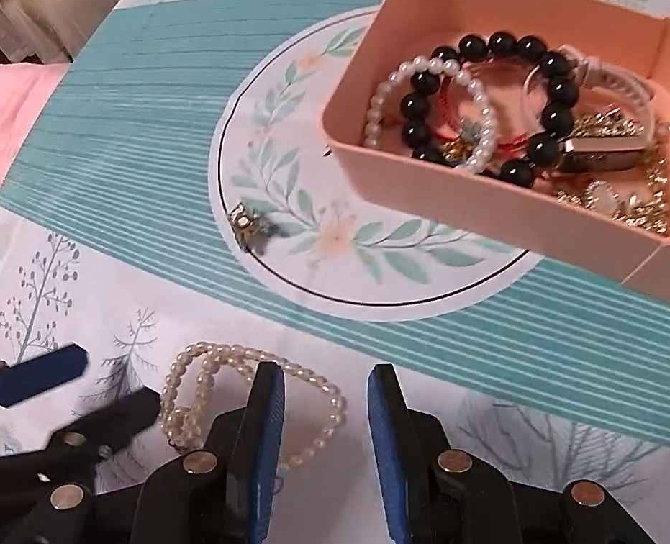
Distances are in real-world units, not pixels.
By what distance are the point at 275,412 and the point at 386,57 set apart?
0.182 m

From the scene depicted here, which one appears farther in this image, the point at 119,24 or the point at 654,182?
the point at 119,24

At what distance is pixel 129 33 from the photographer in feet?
1.088

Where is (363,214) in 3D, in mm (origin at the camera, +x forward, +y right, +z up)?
(207, 13, 27)

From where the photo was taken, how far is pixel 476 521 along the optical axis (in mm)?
64

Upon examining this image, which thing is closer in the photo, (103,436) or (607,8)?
(103,436)

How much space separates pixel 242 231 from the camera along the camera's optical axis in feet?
0.697

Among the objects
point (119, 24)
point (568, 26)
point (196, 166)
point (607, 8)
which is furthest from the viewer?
point (119, 24)

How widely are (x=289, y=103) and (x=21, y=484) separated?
229 millimetres

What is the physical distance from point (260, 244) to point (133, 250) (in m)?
0.083

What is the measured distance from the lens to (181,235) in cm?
23.2

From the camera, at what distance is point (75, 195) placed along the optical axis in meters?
0.275

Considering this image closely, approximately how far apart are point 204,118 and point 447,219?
0.167 meters

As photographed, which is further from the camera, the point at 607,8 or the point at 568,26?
the point at 568,26

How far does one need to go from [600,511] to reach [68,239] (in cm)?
31.0

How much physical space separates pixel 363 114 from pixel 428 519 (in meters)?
0.181

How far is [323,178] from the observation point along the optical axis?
21.9 cm

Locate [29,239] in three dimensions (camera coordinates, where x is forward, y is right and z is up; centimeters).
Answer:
(27.6, -23.1, 2.4)

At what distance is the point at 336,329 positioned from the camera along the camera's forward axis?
19.2 centimetres

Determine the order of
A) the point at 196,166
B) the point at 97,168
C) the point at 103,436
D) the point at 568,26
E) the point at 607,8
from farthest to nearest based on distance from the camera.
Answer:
the point at 97,168 > the point at 196,166 > the point at 568,26 > the point at 607,8 > the point at 103,436

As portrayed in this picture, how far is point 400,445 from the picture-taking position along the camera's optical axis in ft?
0.286

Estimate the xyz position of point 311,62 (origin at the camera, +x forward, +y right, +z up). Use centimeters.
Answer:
(25.1, -1.4, 12.9)

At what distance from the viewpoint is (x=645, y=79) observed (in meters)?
0.186
